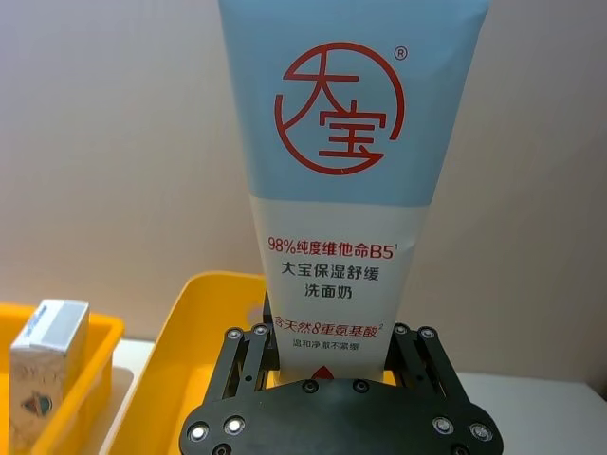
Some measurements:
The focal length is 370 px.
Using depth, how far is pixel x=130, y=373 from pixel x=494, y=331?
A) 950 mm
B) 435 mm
B
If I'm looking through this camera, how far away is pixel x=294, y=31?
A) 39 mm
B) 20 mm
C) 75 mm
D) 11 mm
C
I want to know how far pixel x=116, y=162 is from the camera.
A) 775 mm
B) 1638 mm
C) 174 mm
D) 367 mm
D
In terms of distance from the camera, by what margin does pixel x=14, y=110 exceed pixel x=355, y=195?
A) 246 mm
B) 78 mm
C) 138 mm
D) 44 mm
A
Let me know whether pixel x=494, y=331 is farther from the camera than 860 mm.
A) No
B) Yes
A
